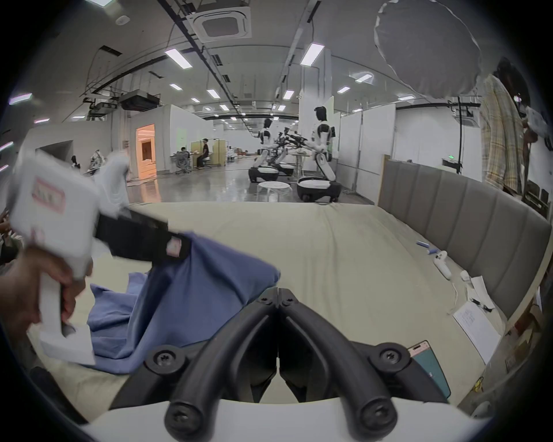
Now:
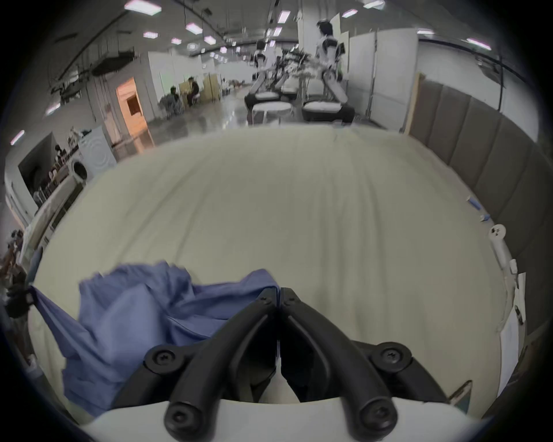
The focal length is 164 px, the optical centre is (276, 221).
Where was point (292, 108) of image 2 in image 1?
[289, 186]
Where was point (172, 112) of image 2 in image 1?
[182, 169]
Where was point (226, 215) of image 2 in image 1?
[253, 253]
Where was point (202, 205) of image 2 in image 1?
[237, 247]
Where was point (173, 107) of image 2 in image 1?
[184, 165]
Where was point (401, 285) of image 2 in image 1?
[348, 286]
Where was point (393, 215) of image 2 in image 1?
[347, 256]
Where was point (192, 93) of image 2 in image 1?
[202, 156]
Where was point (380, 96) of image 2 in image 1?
[364, 171]
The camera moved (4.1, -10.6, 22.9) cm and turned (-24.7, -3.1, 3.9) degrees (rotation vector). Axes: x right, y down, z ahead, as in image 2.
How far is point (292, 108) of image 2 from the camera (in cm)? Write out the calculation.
Match in image 1: (289, 186)
Lens distortion: too large to triangulate
Depth ≈ 103.9 cm
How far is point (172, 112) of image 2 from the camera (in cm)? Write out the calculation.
Match in image 1: (182, 169)
Lens distortion: too large to triangulate
Depth ≈ 442.6 cm
